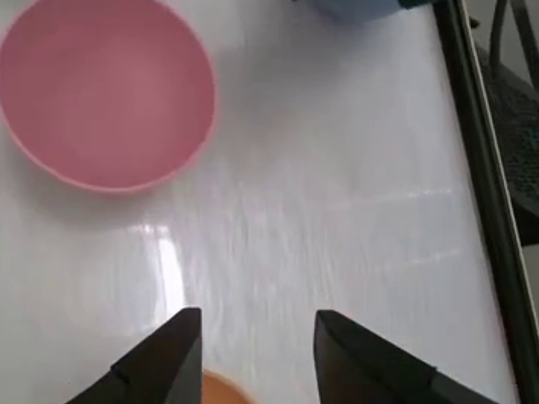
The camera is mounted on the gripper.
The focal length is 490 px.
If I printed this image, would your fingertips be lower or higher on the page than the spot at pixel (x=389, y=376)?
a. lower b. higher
b.

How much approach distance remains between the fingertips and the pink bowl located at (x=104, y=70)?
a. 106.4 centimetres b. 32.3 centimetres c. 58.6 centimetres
b.

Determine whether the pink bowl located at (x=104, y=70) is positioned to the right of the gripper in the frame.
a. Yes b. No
b.

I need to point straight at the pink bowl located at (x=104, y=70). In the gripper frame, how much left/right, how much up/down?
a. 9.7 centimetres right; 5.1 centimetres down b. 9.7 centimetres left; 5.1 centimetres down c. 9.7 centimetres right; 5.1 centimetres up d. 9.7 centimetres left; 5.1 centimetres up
d.

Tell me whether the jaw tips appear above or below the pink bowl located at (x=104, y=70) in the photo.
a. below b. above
a.

